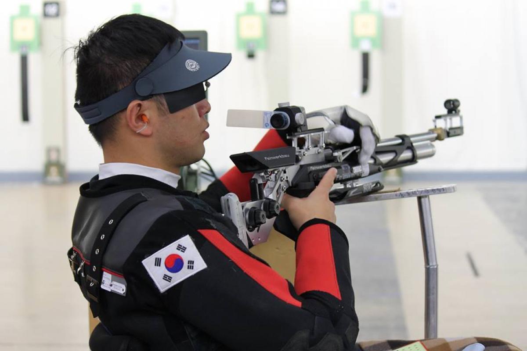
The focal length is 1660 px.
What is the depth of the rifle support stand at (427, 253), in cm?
340.1
